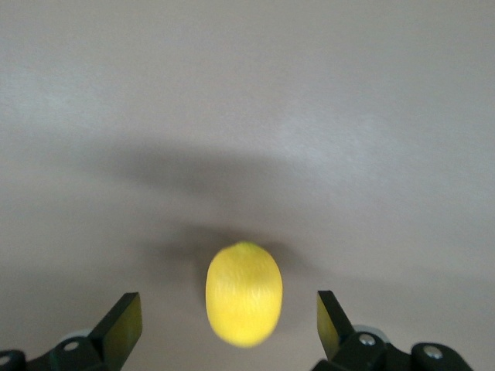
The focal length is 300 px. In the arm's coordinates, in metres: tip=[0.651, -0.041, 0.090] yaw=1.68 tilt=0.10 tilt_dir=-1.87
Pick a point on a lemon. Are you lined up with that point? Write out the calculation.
Lemon: at (244, 293)
Spot straight below the gripper: (237, 271)
Gap right in the image ~ 0.005 m
Gap up in the image ~ -0.013 m
Image right, in the arm's axes = (cos(yaw), sin(yaw)) = (cos(1.68), sin(1.68)) = (-0.109, 0.994)
Image up, in the arm's axes = (-sin(yaw), cos(yaw)) = (-0.994, -0.109)
Move = gap right * image right + gap up * image up = 0.005 * (-0.109, 0.994) + (-0.013) * (-0.994, -0.109) = (0.012, 0.006) m
New position = tip + move = (0.651, -0.041) + (0.012, 0.006) = (0.663, -0.035) m
Length of the move = sqrt(0.012**2 + 0.006**2) = 0.013 m
Lined up (within 0.02 m)? 0.013 < 0.02, so yes
